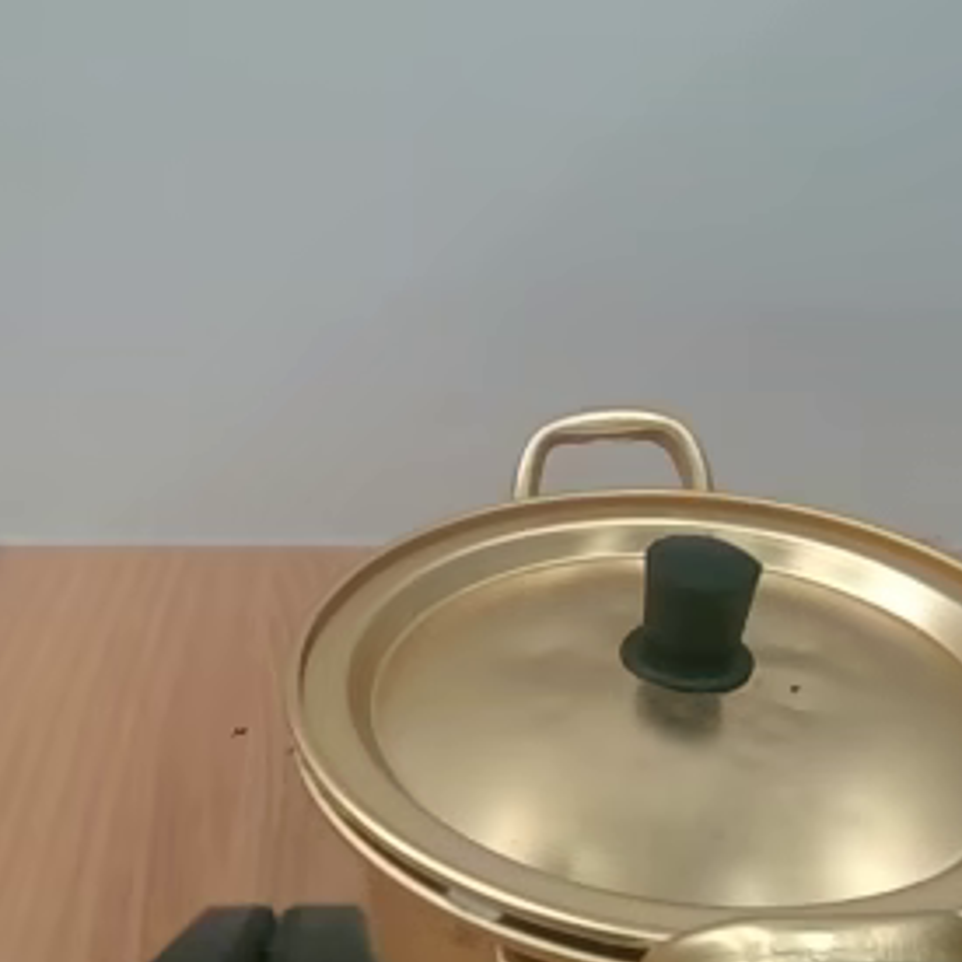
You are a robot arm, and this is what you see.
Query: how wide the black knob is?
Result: 2.1 cm.
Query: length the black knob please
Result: 3.2 cm.
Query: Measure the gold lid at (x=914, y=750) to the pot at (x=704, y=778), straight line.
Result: 4.6 cm.
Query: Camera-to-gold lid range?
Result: 27.1 cm.
